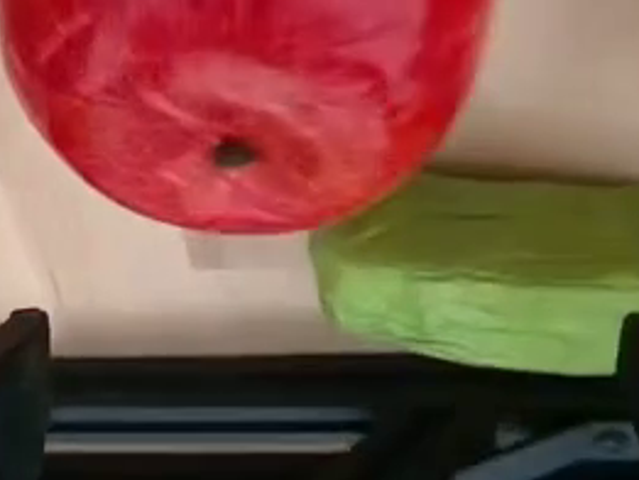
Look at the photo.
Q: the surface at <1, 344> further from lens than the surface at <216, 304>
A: nope
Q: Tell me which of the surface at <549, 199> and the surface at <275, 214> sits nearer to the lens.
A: the surface at <275, 214>
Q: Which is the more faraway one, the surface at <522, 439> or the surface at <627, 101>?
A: the surface at <522, 439>
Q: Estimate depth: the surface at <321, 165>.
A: 0.114 m
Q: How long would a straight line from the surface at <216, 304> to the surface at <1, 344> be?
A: 0.147 m
